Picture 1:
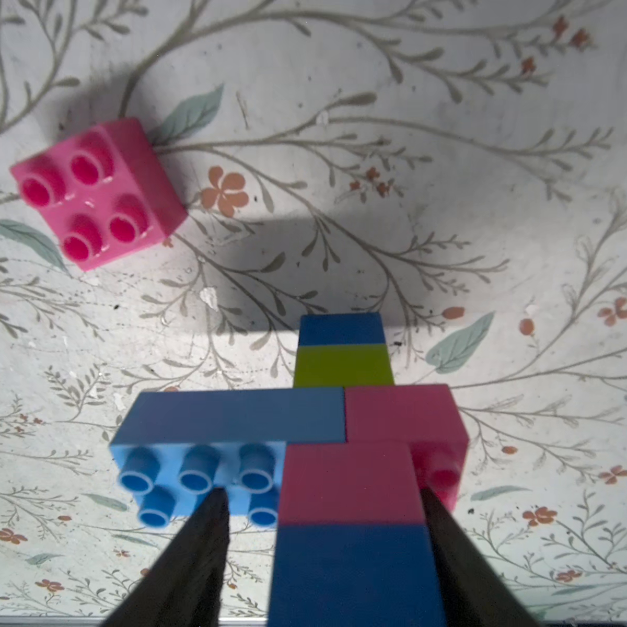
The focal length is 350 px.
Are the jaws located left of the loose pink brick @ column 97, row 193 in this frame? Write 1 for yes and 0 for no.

0

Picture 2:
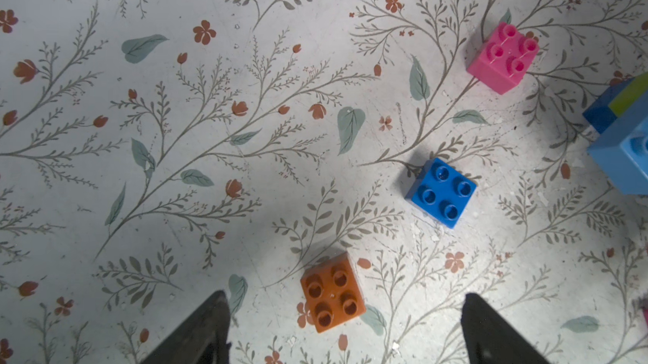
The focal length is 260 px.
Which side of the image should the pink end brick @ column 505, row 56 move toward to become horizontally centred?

Left

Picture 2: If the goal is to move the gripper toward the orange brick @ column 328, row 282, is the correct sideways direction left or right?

Left

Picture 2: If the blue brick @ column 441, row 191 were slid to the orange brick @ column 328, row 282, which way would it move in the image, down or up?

Down

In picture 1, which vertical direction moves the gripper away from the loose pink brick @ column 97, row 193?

Down

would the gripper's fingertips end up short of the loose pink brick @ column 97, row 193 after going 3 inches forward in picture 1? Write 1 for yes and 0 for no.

0

